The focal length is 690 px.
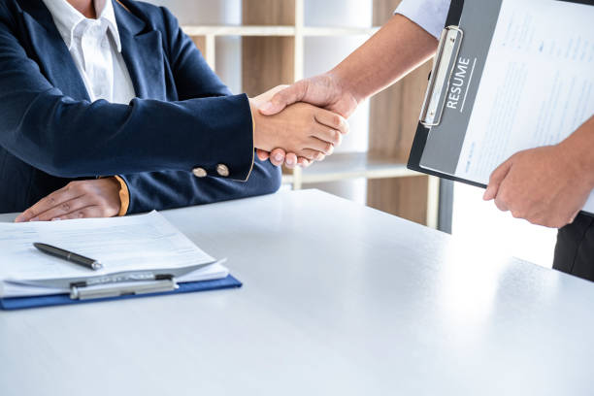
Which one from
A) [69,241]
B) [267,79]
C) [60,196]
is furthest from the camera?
[267,79]

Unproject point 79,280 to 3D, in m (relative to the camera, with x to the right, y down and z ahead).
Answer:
(-0.26, 0.10, 0.83)

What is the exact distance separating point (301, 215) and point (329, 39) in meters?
1.77

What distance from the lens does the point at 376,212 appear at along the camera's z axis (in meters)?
1.30

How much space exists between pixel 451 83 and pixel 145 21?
36.0 inches

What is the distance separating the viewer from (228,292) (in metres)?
0.86

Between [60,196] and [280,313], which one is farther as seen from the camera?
[60,196]

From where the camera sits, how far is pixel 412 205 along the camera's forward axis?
9.38 feet

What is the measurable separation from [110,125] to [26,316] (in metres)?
0.49

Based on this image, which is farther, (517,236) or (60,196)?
(517,236)

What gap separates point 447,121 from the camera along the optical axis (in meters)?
1.07

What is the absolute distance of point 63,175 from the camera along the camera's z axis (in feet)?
4.06

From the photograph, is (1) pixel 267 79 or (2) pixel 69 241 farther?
(1) pixel 267 79

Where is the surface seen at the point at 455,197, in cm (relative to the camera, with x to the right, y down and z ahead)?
(69, 0, 300)

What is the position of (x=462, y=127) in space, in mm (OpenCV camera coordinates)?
(254, -108, 1055)

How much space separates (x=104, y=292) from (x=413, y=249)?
1.56 feet

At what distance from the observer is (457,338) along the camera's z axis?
73 cm

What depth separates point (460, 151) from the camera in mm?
1054

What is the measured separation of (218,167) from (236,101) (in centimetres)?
12

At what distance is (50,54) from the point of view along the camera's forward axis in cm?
146

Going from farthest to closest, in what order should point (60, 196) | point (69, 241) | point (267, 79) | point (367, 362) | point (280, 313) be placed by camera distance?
point (267, 79)
point (60, 196)
point (69, 241)
point (280, 313)
point (367, 362)

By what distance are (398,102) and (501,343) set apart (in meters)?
2.16

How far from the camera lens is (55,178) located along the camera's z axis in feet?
4.75
